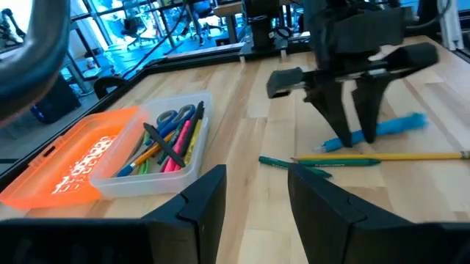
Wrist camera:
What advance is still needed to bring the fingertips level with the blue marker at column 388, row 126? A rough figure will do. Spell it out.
nineteen centimetres
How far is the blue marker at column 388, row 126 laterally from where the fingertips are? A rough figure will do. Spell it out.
eighteen centimetres right
